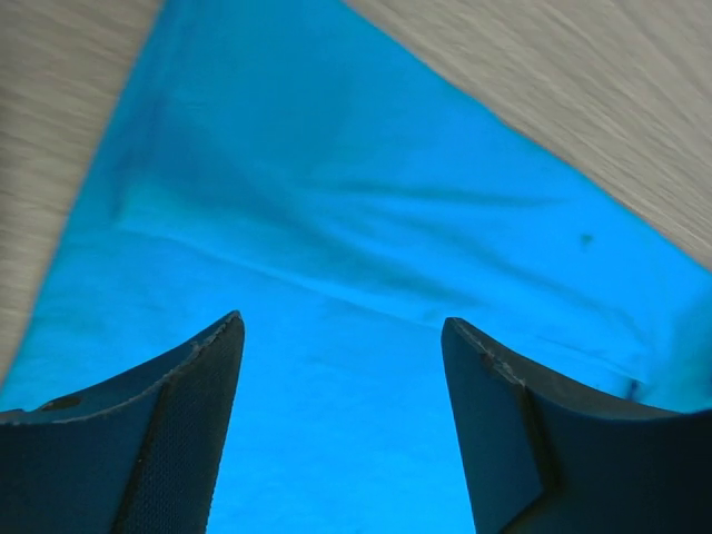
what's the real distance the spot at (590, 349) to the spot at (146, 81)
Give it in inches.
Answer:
12.9 inches
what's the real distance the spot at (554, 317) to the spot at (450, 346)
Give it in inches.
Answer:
7.6 inches
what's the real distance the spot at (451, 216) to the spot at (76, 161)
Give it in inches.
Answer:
7.0 inches
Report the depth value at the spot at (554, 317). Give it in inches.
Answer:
11.7 inches
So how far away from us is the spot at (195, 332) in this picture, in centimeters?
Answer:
21.8 centimeters
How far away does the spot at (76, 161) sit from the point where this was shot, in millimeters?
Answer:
172 millimeters
